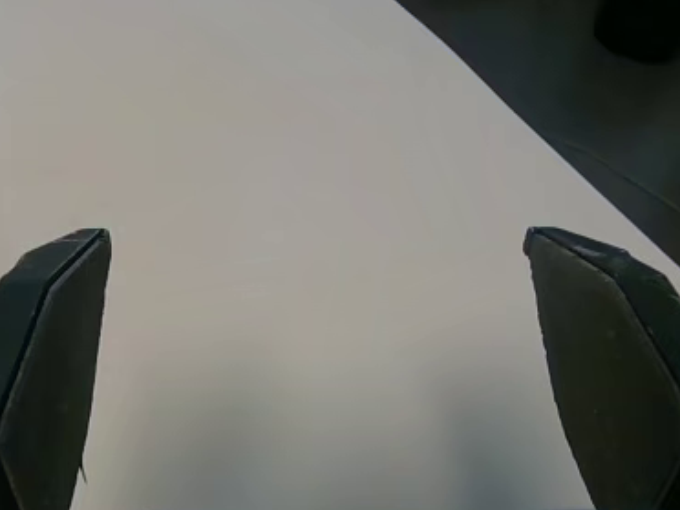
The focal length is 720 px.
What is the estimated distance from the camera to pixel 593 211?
281 mm

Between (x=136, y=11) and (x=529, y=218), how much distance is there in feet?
0.660

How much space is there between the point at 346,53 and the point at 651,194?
1.424 metres

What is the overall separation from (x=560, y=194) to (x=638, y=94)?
1721 millimetres

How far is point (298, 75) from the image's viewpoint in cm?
31.1

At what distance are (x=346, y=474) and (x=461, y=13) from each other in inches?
77.69

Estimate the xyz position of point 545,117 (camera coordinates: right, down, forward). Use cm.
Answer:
(47.5, -32.2, 172.3)

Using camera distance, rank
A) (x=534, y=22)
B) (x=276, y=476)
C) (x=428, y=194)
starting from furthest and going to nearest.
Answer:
(x=534, y=22) → (x=428, y=194) → (x=276, y=476)

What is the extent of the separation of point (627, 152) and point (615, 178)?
4.14 inches

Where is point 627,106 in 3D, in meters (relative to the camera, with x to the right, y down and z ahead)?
(0.688, -0.359, 1.794)

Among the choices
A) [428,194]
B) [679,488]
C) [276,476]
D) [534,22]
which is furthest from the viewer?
[534,22]

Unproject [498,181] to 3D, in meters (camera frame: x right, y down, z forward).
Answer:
(0.060, -0.029, 0.285)

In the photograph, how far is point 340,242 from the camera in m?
0.251

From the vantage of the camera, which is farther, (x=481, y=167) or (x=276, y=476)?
(x=481, y=167)

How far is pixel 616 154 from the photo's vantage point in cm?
167.0

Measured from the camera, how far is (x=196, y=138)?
27.6cm

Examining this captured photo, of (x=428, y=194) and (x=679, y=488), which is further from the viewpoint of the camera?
(x=428, y=194)

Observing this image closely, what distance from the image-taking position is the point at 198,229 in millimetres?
245

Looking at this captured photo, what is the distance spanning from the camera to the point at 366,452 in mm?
201

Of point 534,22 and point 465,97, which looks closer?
point 465,97

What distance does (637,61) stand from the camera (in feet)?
6.351

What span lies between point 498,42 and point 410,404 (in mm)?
1853

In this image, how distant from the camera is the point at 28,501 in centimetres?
8.2
